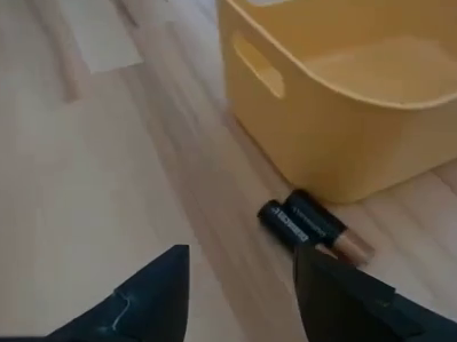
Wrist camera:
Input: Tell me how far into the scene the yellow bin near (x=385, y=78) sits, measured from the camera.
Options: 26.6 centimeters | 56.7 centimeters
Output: 26.6 centimeters
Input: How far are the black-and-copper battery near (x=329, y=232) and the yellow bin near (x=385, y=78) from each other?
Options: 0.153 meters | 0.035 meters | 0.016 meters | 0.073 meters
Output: 0.153 meters
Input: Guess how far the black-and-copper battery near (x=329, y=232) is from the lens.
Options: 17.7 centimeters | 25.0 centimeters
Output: 17.7 centimeters
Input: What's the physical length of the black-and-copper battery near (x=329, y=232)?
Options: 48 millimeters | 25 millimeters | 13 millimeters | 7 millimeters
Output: 48 millimeters
